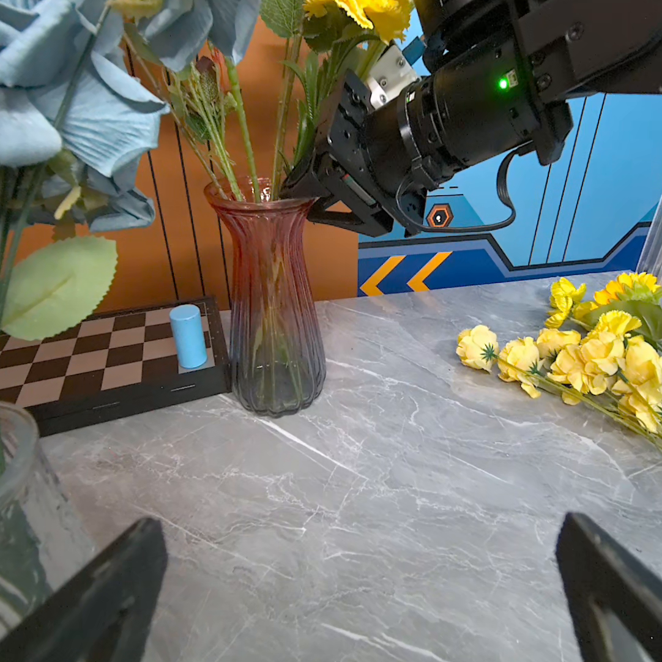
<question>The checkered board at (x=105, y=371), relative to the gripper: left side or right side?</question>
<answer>Left</answer>
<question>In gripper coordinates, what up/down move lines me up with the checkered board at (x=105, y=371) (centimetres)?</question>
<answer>Down by 16 cm</answer>
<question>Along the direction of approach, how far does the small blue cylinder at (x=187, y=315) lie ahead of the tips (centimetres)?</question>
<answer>31 cm</answer>
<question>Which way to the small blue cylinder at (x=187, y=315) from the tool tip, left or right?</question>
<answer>Left</answer>
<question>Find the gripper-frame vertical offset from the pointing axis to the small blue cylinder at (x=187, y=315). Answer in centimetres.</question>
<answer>Down by 11 cm</answer>
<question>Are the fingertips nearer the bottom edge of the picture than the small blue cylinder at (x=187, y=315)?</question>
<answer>Yes</answer>
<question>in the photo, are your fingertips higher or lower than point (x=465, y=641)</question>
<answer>Higher</answer>
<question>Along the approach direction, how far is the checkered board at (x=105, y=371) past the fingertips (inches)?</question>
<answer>12 in</answer>
